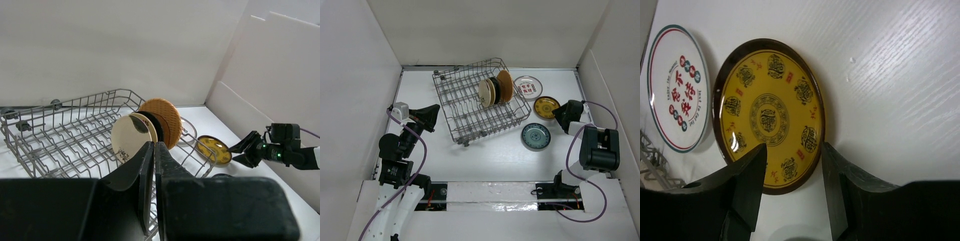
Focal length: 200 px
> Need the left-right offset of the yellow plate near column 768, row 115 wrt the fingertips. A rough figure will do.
0.03 metres left.
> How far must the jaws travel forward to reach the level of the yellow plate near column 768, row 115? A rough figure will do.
0.05 metres.
